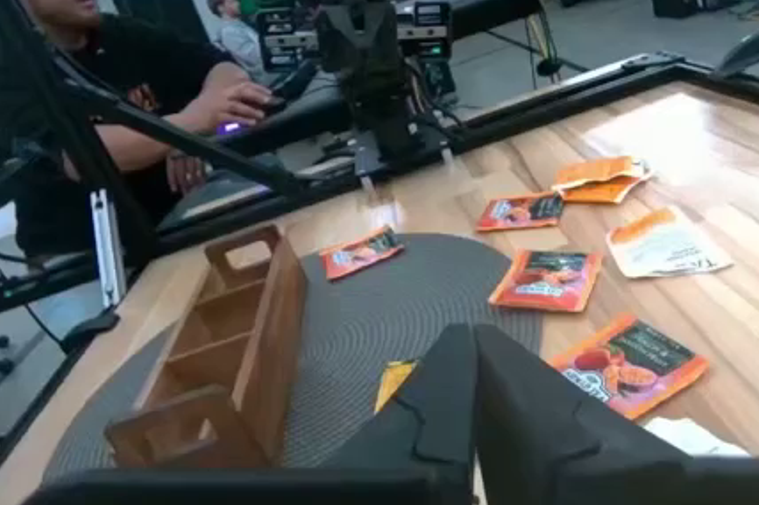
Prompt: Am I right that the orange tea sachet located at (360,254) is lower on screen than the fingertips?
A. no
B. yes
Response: A.

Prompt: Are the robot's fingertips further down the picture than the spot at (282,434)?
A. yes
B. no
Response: B.

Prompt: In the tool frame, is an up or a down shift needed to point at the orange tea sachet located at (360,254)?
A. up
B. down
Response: B.

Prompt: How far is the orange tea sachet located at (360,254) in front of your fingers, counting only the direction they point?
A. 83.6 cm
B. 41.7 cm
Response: B.

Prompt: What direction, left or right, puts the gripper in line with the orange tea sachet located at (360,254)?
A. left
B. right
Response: A.

